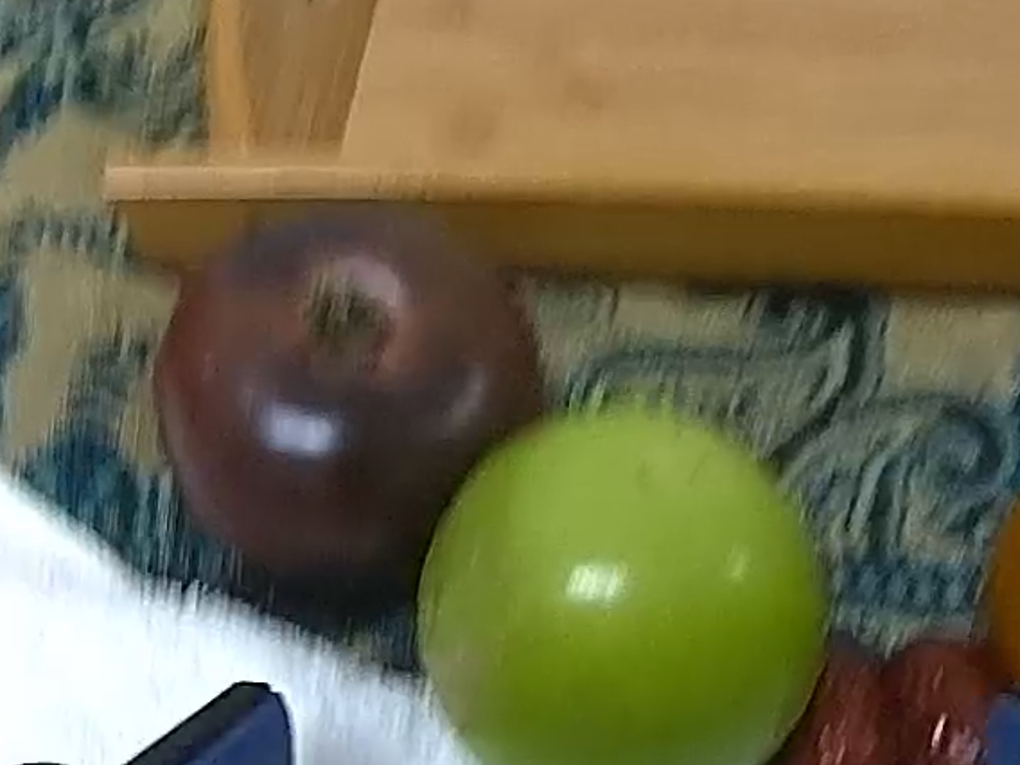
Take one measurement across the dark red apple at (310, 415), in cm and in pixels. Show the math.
Physical size ≈ 6.3 cm
Edge pixels: (219, 546), (441, 232)
Size in the image = sqrt((441 - 219)^2 + (546 - 232)^2) = 385 px
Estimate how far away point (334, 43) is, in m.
0.315
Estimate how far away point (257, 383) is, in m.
0.199
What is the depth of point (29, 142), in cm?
30.0
